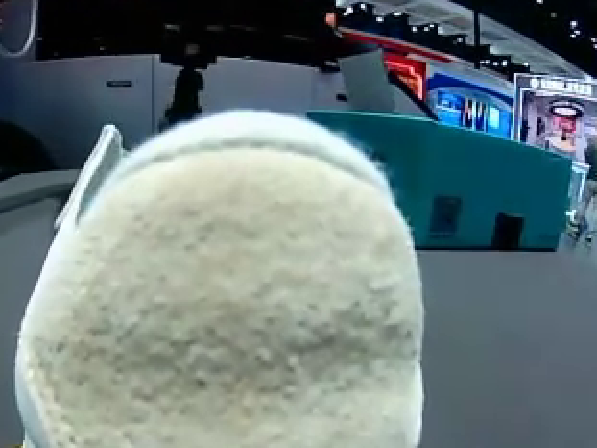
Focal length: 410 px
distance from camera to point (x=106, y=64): 2165 millimeters
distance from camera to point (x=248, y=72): 2517 millimeters
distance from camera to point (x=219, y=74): 2456 millimeters
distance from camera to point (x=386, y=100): 849 millimeters
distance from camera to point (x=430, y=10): 4659 millimeters
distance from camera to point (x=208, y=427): 45 millimeters
